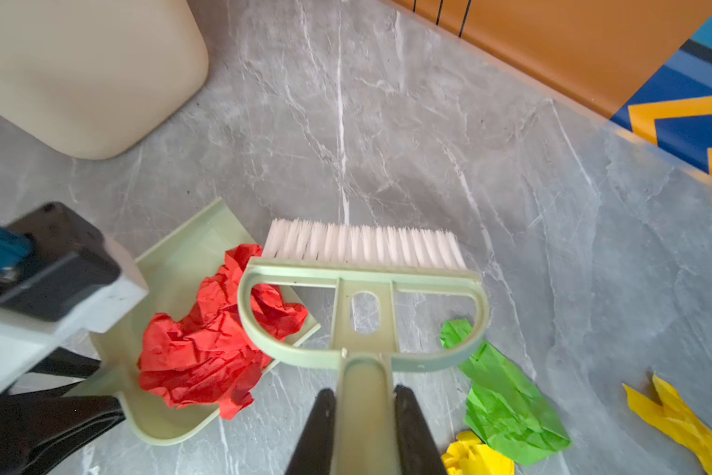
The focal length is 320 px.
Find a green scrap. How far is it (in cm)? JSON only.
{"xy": [510, 416], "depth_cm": 23.2}
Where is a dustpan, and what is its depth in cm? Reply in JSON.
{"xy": [182, 260], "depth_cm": 25.6}
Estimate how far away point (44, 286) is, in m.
0.116
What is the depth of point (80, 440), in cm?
18.2
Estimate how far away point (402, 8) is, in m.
0.415
